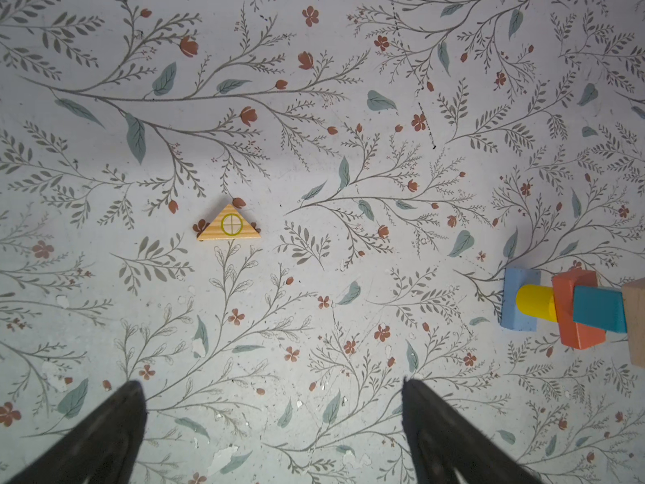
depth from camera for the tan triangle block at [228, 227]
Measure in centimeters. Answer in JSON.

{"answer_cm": 23}

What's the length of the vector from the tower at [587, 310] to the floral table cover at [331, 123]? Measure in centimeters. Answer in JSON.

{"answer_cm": 26}

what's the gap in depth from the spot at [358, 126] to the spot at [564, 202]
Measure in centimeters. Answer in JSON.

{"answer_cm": 8}

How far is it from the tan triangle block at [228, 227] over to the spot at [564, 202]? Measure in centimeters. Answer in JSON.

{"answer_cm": 37}

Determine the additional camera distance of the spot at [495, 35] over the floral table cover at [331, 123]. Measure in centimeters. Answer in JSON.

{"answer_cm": 6}

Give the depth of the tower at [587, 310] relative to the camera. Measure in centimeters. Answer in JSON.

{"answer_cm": 27}

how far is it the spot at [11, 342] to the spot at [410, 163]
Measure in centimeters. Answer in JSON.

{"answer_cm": 38}

